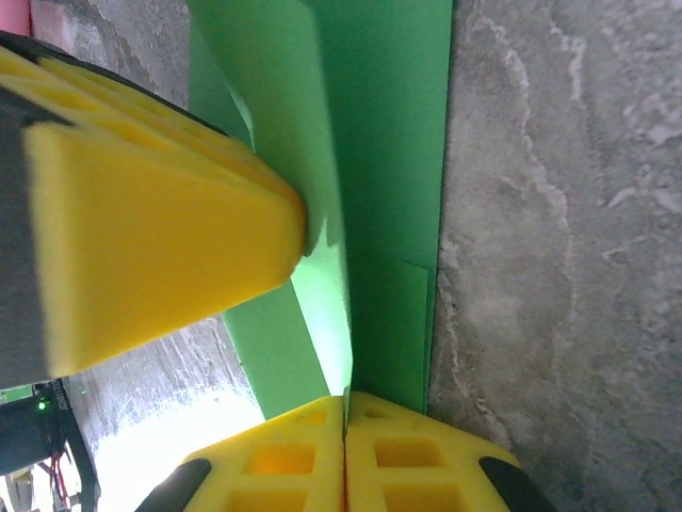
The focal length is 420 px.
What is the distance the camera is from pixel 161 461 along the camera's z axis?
206mm

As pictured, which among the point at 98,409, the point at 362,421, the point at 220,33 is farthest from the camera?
the point at 98,409

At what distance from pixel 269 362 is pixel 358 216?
5.5 centimetres

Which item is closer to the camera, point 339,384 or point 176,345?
point 339,384

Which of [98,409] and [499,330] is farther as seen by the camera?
[98,409]

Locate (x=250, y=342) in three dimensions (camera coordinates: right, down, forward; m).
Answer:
(-0.027, 0.026, 0.123)

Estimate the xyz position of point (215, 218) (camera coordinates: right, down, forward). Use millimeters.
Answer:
(-20, -6, 65)

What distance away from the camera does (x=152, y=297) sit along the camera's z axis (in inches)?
2.44

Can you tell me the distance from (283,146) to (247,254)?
0.036 m

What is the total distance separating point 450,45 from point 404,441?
6.7 centimetres

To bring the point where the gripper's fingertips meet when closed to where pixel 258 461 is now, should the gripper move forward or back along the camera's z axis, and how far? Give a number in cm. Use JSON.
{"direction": "back", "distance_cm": 2.4}

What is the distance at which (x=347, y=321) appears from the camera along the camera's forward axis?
8.6 centimetres

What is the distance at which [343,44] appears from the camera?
83 mm

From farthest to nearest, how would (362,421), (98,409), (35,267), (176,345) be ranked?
(98,409)
(176,345)
(362,421)
(35,267)

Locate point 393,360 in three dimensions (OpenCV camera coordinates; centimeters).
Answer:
(1.0, 2.1, 8.4)

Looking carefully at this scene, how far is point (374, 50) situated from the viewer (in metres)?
0.078

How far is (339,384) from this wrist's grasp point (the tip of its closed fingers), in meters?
0.007

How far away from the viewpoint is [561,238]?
61 mm

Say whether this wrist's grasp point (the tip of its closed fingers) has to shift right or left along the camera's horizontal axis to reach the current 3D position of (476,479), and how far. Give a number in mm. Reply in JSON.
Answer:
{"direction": "right", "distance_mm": 18}

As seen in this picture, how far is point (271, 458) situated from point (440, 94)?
69mm

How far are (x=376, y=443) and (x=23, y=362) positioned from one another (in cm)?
5.4

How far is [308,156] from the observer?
0.090 meters

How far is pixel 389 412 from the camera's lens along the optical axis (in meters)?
0.080

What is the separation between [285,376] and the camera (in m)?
0.113

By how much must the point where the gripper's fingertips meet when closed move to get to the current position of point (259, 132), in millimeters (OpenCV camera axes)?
(-22, -66, 9)

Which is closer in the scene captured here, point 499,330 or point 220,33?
point 499,330

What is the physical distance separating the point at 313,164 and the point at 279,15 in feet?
0.120
